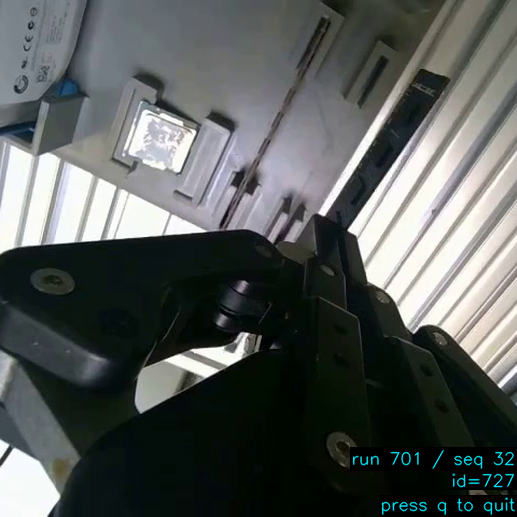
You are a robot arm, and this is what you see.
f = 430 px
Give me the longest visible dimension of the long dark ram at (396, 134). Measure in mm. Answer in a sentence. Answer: The length of the long dark ram at (396, 134) is about 58 millimetres.
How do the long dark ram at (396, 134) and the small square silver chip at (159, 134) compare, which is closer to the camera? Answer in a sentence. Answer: Of the small square silver chip at (159, 134) and the long dark ram at (396, 134), the one nearer the lens is the long dark ram.
